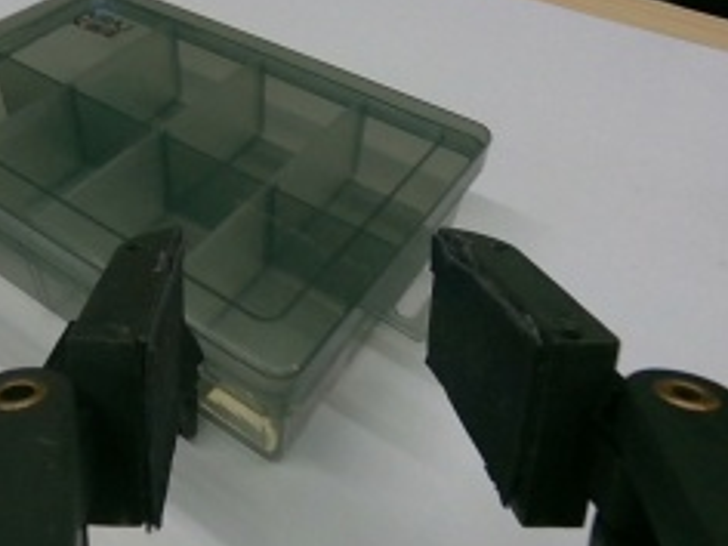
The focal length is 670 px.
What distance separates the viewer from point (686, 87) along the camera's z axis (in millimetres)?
364

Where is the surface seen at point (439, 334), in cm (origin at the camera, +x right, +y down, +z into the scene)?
(1.0, 0.9, 9.9)

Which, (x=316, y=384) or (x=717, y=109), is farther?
(x=717, y=109)

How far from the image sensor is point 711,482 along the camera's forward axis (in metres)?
0.06

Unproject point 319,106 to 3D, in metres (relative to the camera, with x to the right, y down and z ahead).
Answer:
(-0.019, -0.068, 0.273)

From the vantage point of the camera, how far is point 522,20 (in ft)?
1.30

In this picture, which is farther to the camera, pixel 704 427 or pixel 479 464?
pixel 479 464

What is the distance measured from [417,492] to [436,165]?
10.3cm

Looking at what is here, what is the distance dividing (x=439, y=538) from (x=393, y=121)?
0.478 ft

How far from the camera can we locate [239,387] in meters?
0.17

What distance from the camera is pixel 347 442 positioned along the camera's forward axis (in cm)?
20.8

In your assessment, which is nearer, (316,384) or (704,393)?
(704,393)

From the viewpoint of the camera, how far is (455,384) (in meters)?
0.10

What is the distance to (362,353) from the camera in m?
0.23

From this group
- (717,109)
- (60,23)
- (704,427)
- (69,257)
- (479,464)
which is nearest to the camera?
(704,427)

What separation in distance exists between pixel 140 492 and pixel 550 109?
0.31 meters

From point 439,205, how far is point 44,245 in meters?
0.12

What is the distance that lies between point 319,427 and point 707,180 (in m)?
0.21

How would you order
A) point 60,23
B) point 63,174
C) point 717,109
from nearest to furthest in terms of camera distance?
point 63,174 < point 60,23 < point 717,109

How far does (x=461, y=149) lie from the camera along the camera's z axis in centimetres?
25.0

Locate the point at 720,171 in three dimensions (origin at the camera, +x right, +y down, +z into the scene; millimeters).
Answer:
(154, -45, 320)

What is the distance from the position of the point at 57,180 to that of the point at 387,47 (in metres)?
0.19

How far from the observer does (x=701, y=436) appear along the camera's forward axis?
6.7cm
